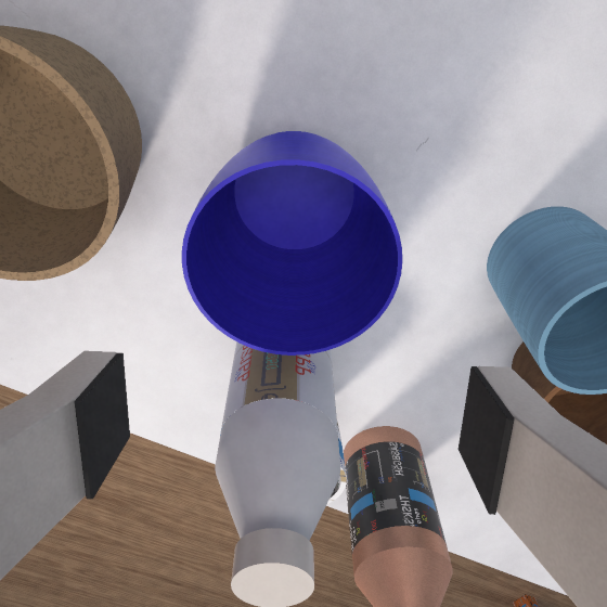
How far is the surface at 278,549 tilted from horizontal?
90°
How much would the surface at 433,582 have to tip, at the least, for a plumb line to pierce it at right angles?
57°
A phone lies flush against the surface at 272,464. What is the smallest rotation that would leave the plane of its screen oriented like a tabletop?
66°
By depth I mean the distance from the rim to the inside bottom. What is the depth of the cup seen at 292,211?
8 cm
